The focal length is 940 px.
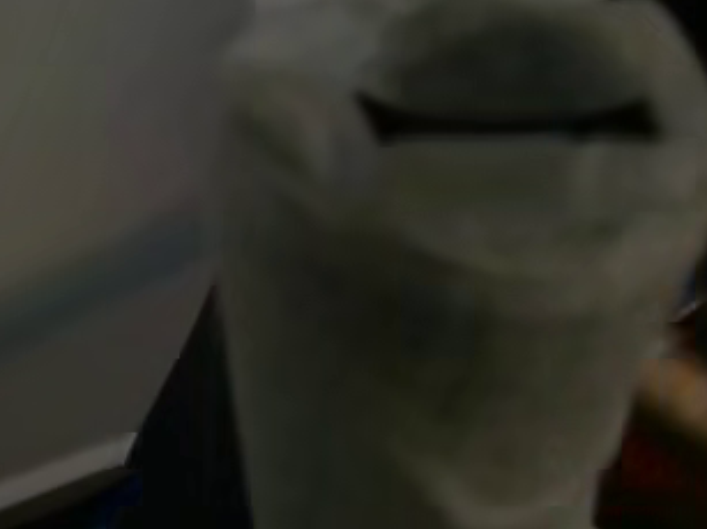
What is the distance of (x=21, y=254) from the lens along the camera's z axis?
362mm

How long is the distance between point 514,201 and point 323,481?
2.4 cm

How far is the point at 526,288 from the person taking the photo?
0.060 metres

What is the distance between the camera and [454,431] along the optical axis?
65 mm

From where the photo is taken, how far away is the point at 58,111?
0.291m

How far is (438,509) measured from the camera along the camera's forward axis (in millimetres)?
66

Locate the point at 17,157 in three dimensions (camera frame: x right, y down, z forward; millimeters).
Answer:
(-111, -35, 302)

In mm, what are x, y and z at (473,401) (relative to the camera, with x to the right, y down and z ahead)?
(8, 9, 64)

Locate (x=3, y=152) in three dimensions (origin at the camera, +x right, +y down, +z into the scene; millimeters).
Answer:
(-113, -36, 296)

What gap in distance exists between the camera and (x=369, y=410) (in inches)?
2.59

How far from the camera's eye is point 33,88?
27.5cm

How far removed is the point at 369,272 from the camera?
0.063 meters

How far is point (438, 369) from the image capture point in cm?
6.3

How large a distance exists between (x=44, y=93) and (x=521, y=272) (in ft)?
0.819
